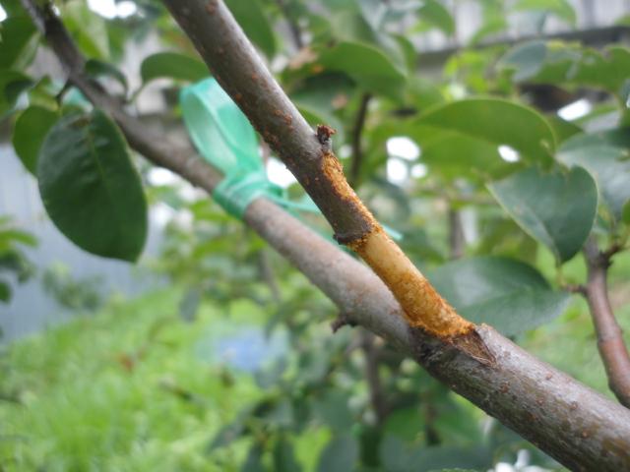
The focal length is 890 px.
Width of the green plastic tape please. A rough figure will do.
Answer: 2 cm.
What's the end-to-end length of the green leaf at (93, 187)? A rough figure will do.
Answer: 6 cm.
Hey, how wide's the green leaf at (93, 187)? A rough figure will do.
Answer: 4 cm.
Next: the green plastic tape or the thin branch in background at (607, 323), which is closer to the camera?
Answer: The thin branch in background.
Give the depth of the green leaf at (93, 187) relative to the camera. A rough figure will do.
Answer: 36 cm.
